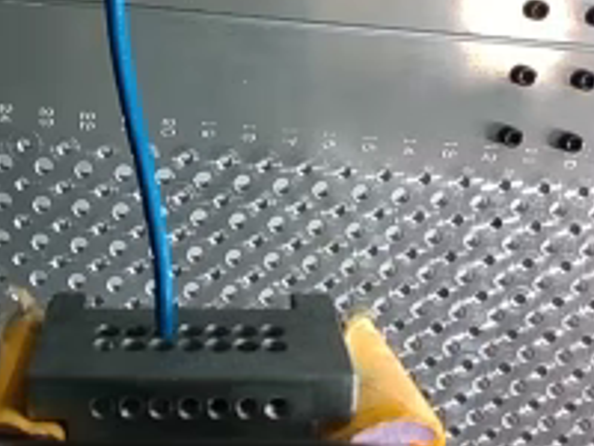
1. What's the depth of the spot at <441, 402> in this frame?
50.1 cm.
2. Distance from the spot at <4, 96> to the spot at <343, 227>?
18.1 cm.
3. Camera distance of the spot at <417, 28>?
43.6 cm.
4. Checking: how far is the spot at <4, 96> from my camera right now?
41.8 cm.
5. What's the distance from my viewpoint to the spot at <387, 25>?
43.4 cm.
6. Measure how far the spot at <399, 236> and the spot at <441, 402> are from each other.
10.0 cm.
